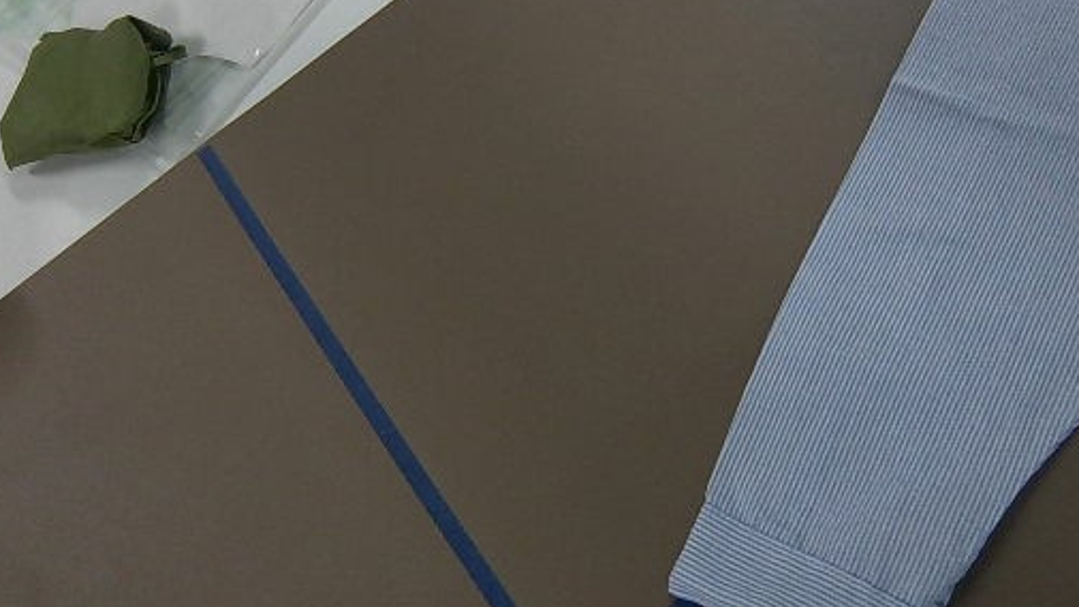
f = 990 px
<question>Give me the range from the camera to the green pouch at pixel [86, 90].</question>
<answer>74.5 cm</answer>
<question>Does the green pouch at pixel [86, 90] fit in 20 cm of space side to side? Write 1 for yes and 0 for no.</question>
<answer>1</answer>
